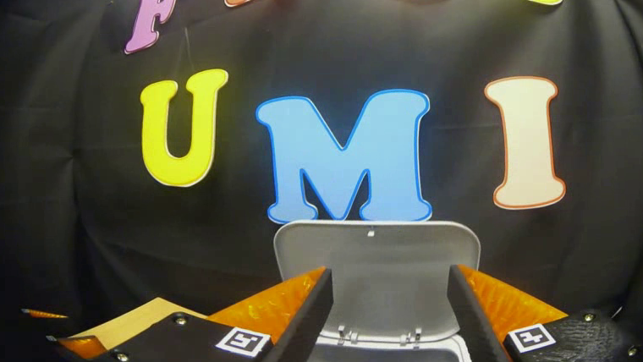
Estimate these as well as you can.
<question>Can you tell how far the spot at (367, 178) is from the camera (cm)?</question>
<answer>50.4cm.</answer>
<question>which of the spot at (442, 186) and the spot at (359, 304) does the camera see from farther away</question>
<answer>The spot at (442, 186).</answer>
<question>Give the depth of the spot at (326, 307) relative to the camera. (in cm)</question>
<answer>12.9cm.</answer>
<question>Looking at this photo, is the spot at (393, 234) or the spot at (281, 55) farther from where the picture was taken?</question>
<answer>The spot at (281, 55).</answer>
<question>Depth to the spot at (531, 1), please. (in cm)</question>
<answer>35.4cm.</answer>
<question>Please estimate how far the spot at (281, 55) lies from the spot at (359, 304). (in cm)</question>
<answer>53.3cm.</answer>
